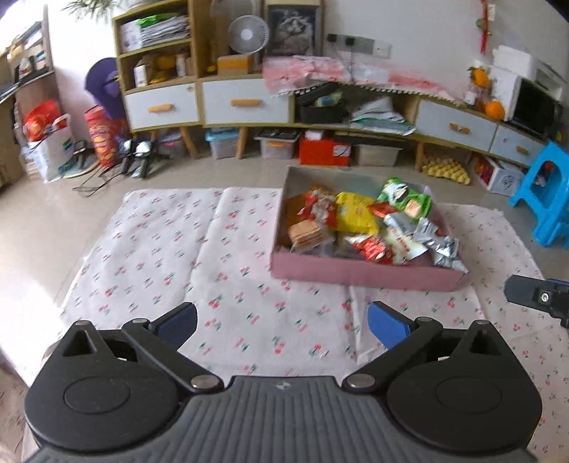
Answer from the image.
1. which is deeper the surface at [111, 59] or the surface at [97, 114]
the surface at [97, 114]
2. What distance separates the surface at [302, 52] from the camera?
approx. 101cm
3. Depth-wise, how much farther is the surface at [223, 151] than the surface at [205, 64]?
approx. 27cm
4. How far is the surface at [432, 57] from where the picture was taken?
approx. 93cm
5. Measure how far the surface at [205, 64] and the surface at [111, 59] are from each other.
approx. 51cm
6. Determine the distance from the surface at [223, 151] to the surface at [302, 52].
approx. 62cm
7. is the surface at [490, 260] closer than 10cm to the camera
no
